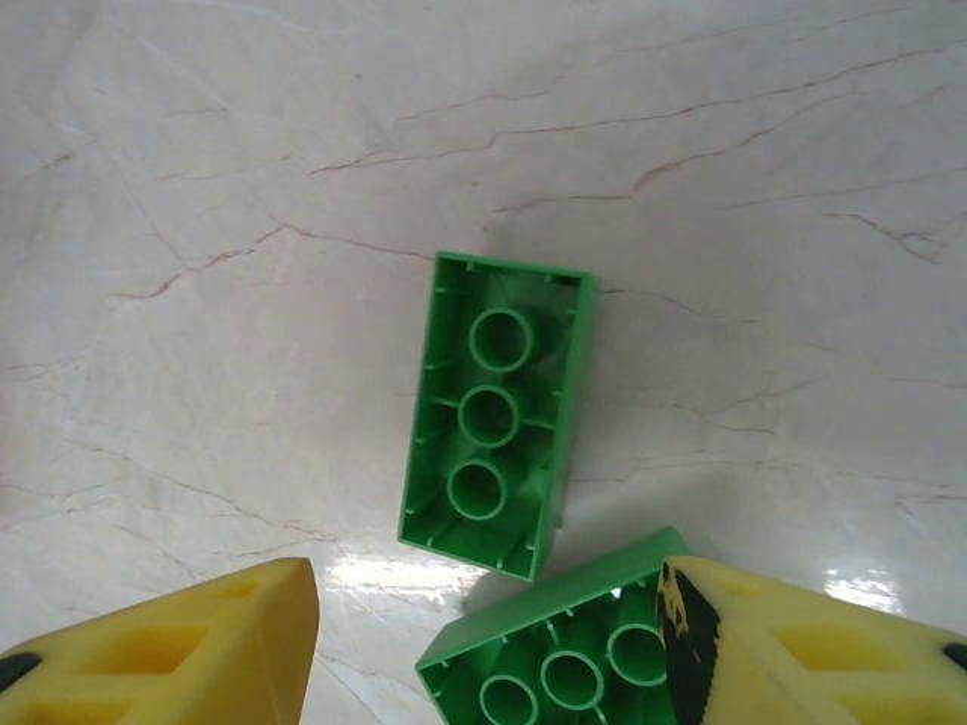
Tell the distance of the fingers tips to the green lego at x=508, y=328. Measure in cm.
6 centimetres
